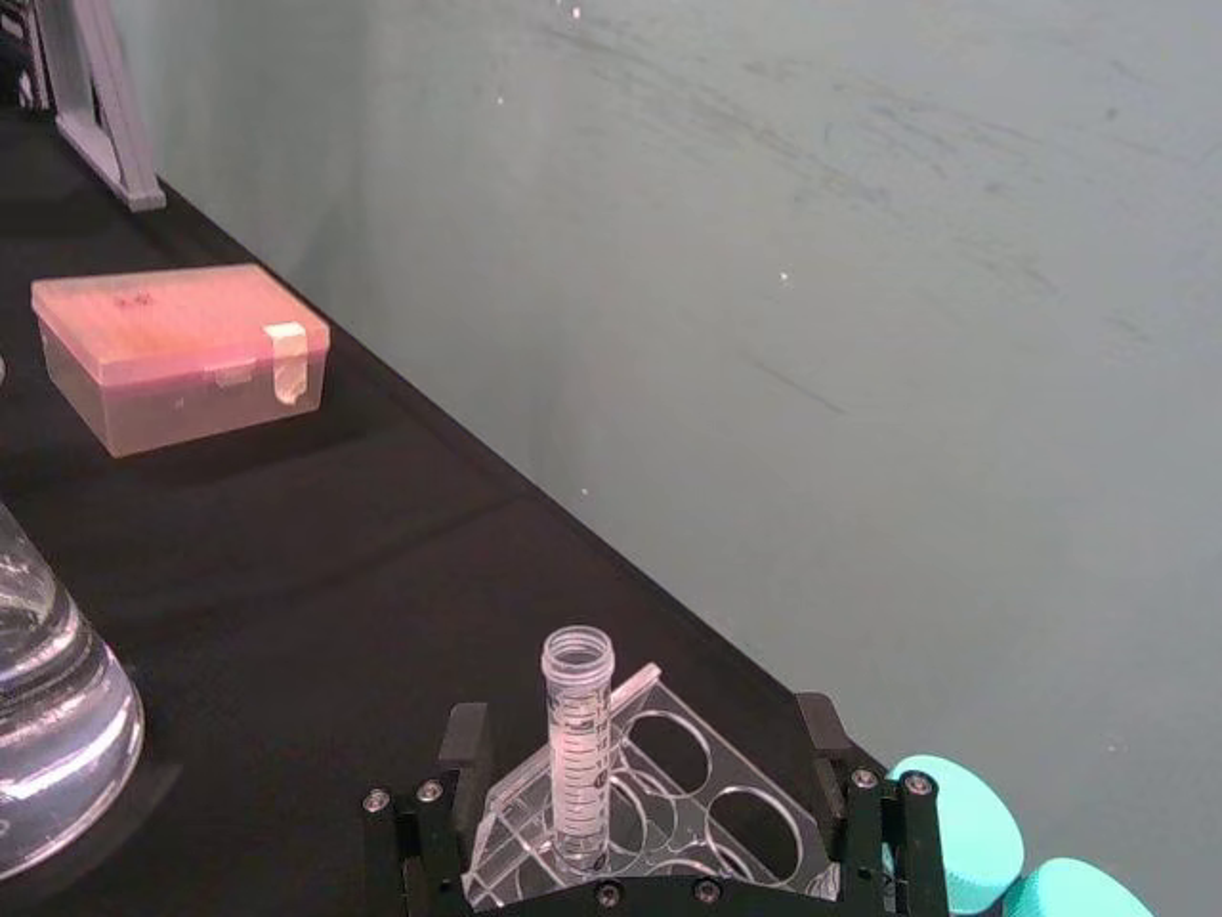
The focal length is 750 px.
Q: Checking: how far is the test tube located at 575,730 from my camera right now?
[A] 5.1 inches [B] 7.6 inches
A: [B] 7.6 inches
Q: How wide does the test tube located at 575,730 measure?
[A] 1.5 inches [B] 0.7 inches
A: [B] 0.7 inches
